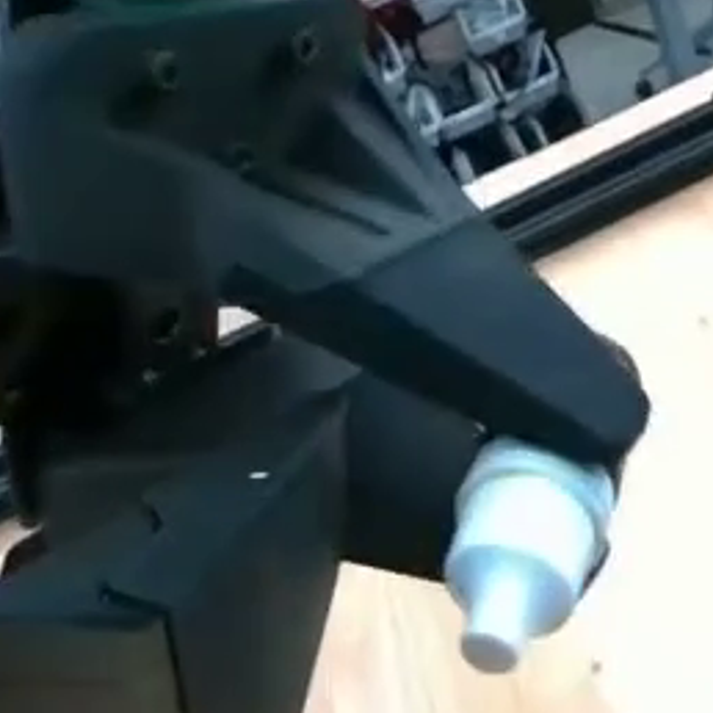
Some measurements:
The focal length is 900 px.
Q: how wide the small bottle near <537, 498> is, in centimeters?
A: 1.5 centimeters
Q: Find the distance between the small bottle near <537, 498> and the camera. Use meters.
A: 0.099 meters
